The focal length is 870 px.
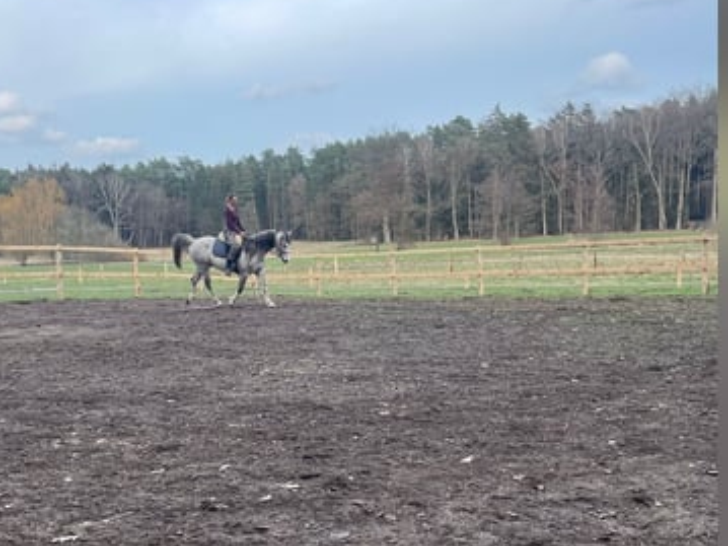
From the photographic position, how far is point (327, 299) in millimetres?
16681

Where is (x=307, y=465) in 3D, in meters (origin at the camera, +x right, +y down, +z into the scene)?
(-0.33, 1.11, 4.93)

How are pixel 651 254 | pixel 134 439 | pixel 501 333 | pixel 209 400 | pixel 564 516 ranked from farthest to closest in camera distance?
pixel 651 254 > pixel 501 333 > pixel 209 400 > pixel 134 439 > pixel 564 516

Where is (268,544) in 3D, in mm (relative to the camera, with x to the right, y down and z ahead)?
(-407, 1164, 3606)

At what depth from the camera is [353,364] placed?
884cm

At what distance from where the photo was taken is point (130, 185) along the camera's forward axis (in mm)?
24252

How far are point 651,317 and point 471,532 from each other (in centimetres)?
900

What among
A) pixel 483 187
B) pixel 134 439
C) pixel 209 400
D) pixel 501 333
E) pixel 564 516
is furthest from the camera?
pixel 483 187

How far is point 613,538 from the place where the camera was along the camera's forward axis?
372 cm

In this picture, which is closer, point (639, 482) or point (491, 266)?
point (639, 482)

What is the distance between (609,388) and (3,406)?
196 inches

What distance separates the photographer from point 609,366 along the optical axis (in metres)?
8.50

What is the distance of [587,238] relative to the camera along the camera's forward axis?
16.8m

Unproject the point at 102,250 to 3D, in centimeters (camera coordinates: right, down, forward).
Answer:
(-551, -46, 1813)

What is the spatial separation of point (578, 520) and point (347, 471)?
4.41 feet

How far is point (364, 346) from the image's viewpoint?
33.5 ft

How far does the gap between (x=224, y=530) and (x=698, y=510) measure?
7.35ft

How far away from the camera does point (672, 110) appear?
2013mm

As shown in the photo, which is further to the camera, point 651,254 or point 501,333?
point 651,254

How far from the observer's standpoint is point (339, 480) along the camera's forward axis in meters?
4.61

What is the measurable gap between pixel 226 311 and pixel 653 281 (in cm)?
767

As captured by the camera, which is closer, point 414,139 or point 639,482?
point 639,482

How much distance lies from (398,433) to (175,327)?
268 inches
